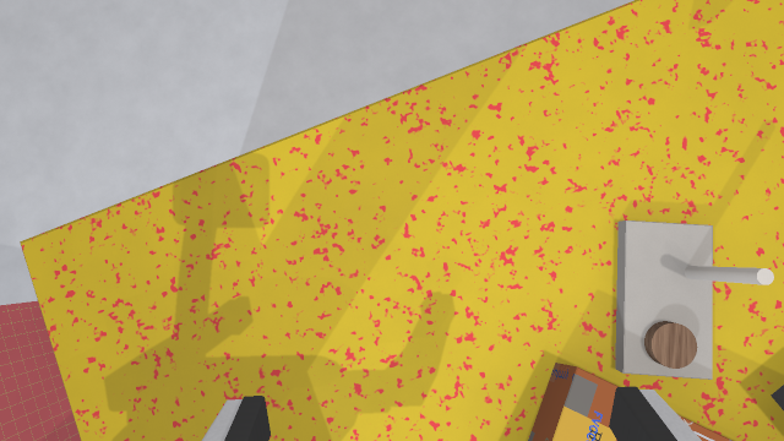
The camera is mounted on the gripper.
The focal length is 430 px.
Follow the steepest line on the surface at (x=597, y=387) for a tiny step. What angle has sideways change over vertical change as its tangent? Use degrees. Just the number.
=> 80
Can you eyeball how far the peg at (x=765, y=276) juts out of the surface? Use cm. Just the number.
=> 5
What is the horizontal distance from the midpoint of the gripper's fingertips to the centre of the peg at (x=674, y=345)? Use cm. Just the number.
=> 13
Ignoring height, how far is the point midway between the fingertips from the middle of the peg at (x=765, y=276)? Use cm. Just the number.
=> 15
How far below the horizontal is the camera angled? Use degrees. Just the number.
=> 85
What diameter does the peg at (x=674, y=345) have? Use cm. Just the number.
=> 2
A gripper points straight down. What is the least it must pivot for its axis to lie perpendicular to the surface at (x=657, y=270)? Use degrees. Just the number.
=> 0
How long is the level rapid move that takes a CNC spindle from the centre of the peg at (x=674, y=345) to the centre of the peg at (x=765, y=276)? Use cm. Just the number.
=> 4
